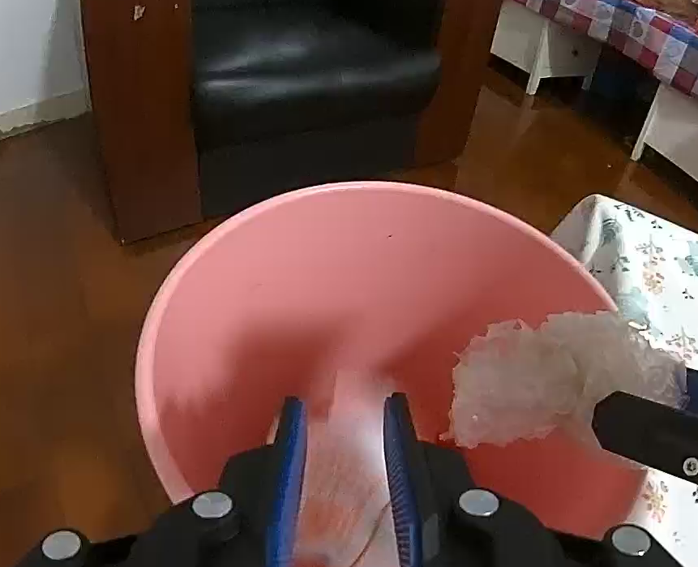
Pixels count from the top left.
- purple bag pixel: Not in this picture
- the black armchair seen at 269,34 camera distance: 993 mm
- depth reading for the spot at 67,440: 674 mm
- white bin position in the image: Not in the image
